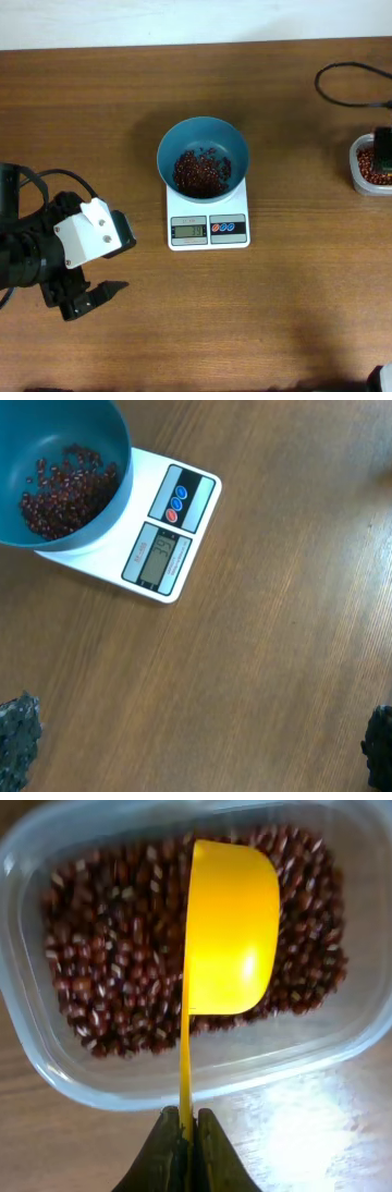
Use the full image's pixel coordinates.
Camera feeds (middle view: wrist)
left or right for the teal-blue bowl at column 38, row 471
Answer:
Left
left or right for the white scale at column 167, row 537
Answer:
Left
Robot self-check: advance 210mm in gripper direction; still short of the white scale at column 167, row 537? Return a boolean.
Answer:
True
